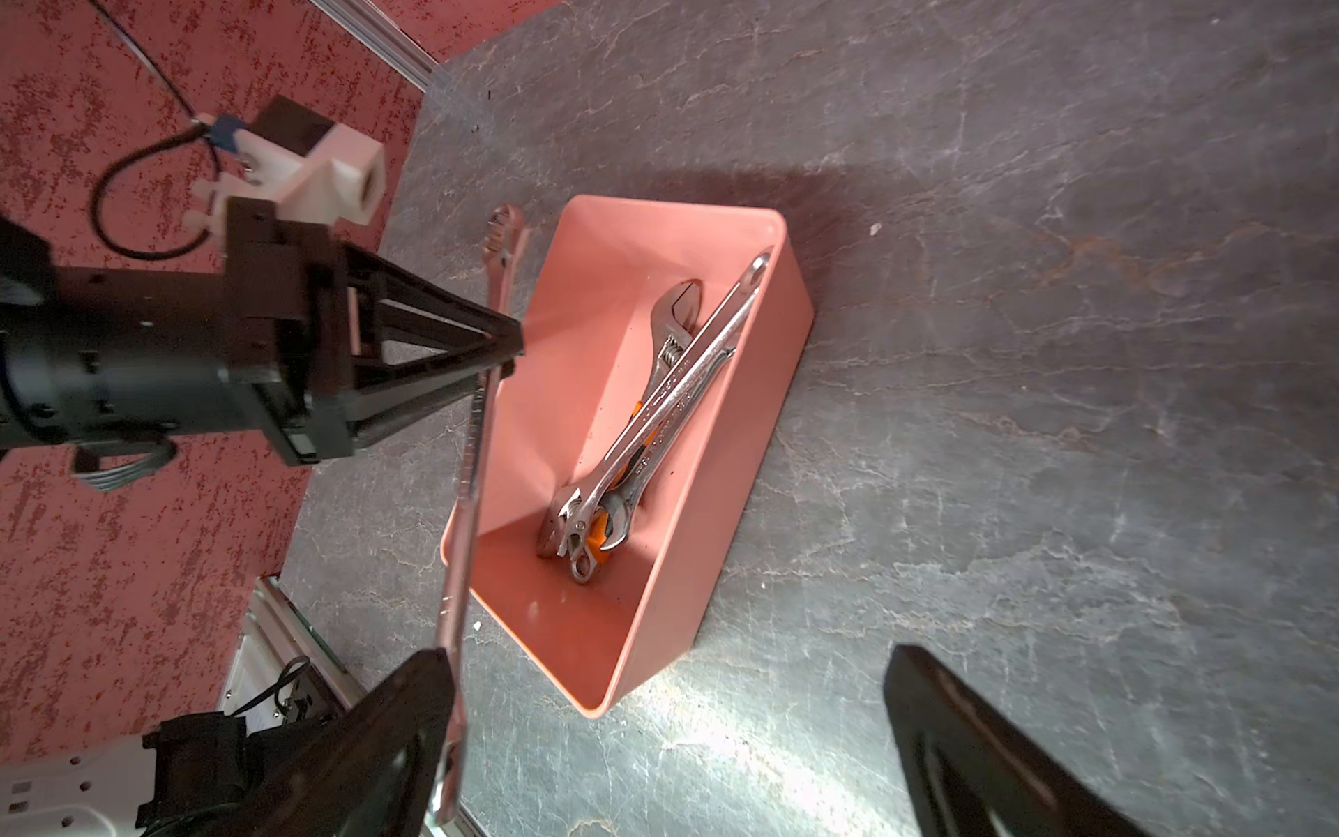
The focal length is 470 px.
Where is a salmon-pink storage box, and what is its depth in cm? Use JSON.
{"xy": [574, 425], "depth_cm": 35.1}
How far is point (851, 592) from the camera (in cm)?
24.2
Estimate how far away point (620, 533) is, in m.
0.297
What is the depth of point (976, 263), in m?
0.241
